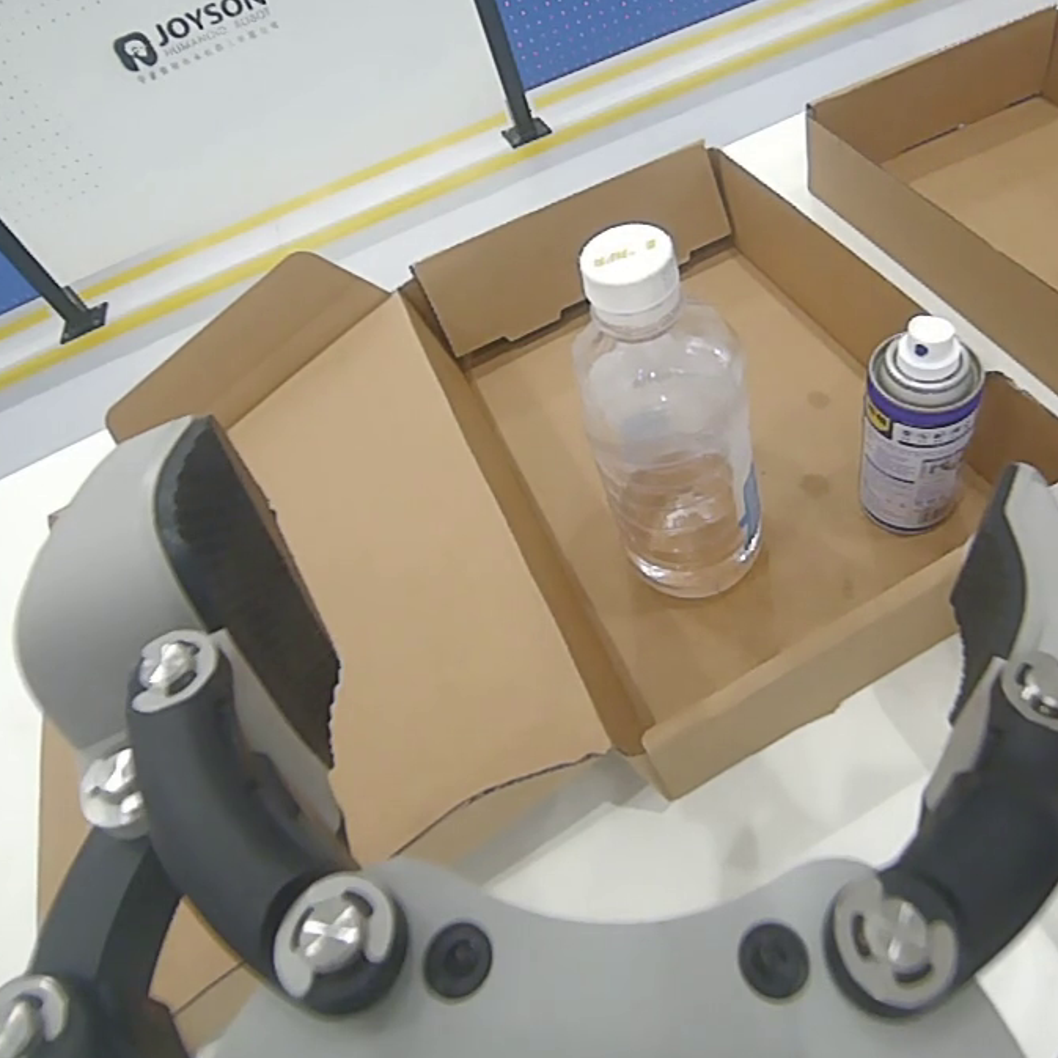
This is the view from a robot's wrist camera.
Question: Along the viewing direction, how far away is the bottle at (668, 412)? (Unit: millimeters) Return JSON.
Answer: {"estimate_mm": 258}

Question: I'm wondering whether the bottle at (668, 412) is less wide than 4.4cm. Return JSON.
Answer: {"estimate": false}

